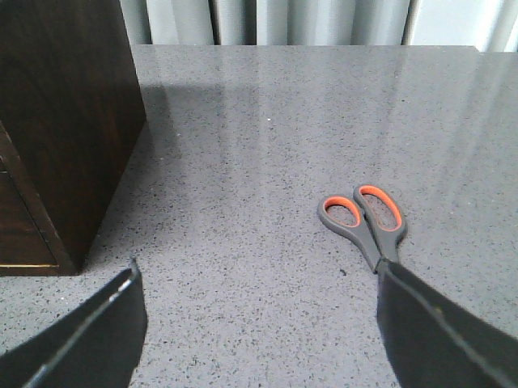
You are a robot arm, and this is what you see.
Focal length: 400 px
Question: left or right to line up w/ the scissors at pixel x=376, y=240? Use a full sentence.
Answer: Compared with the jaws, the scissors at pixel x=376, y=240 is off to the right.

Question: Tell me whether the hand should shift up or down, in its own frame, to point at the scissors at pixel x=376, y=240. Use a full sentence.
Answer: In the tool frame, pointing straight at the scissors at pixel x=376, y=240 requires the gripper to move down.

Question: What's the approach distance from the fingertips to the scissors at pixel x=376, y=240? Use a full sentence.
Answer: Only counting the approach direction, the scissors at pixel x=376, y=240 is forward of the fingertip plane by 8.4 in.

